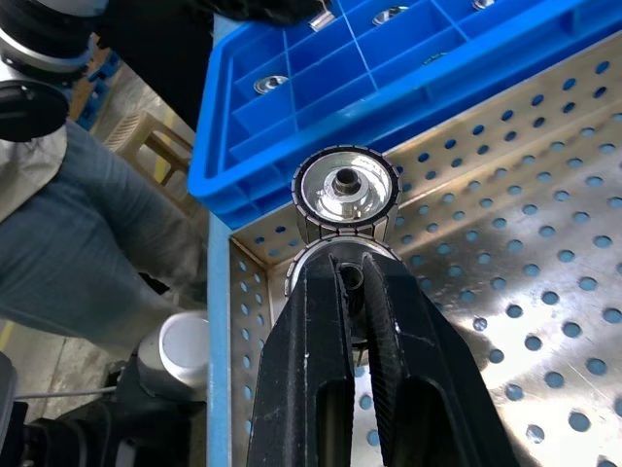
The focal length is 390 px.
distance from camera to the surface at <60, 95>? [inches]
11.4 in

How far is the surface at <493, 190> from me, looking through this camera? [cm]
19.8 cm

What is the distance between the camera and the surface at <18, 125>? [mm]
290 mm

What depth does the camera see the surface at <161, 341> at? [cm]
37.4 cm

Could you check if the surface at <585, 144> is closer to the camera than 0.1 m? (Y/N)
N

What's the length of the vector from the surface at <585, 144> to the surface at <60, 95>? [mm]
346 mm

